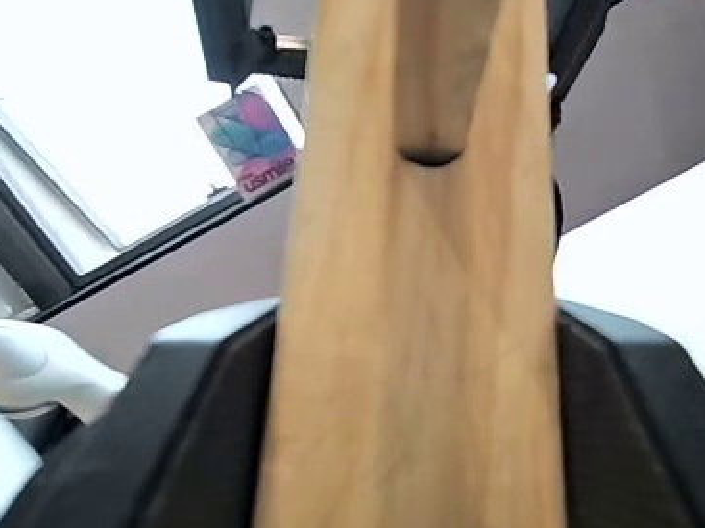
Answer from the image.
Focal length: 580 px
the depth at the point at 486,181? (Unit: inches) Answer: I'd estimate 3.5in.
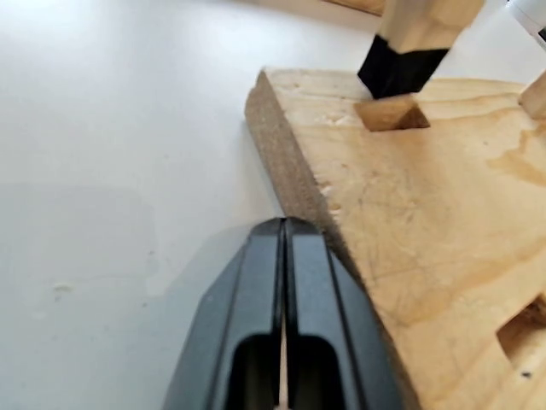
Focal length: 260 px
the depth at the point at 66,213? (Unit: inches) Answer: I'd estimate 3.5in.
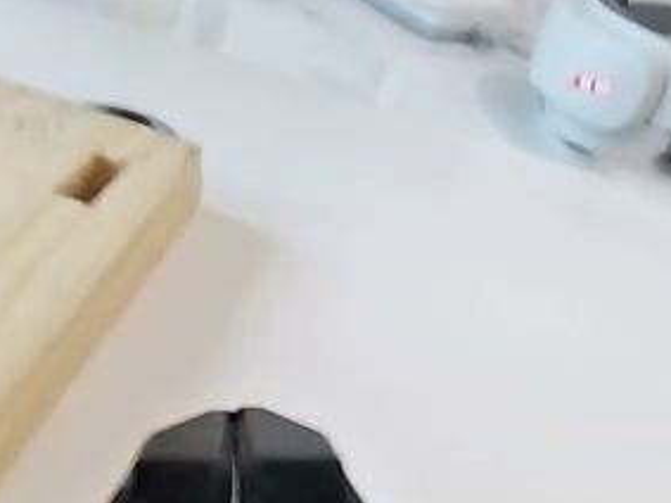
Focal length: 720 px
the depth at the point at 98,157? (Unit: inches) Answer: I'd estimate 9.9in.
